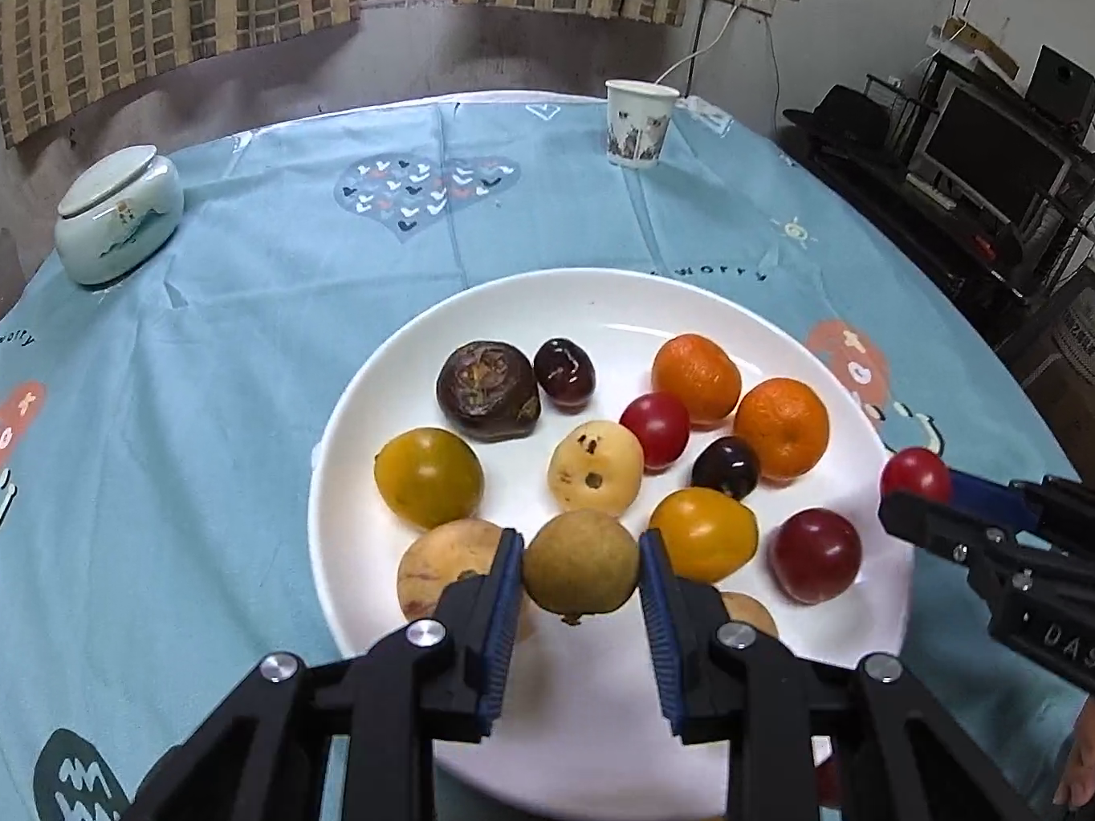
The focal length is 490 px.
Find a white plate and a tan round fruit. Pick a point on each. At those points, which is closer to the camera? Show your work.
White plate: pixel (620, 292), depth ≈ 26.2 cm
Tan round fruit: pixel (581, 565), depth ≈ 10.7 cm
Compare the depths: 10.7 < 26.2
Answer: tan round fruit
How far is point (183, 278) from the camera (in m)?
0.268
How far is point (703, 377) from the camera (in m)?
0.217
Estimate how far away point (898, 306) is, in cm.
33.8
